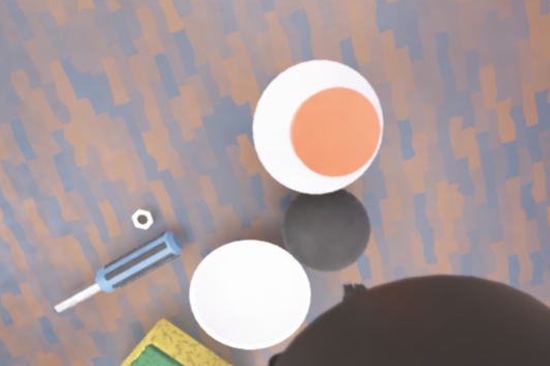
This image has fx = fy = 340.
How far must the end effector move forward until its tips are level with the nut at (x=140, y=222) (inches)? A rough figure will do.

That'd be 5 inches.

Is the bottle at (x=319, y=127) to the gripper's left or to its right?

The answer is left.

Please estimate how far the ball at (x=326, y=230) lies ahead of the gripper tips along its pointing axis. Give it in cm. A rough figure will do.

Still 6 centimetres.

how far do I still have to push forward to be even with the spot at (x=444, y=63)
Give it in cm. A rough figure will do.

12 centimetres more.

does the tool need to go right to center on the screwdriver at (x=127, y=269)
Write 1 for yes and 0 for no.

0

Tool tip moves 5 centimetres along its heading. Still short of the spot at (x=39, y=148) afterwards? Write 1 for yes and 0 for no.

1

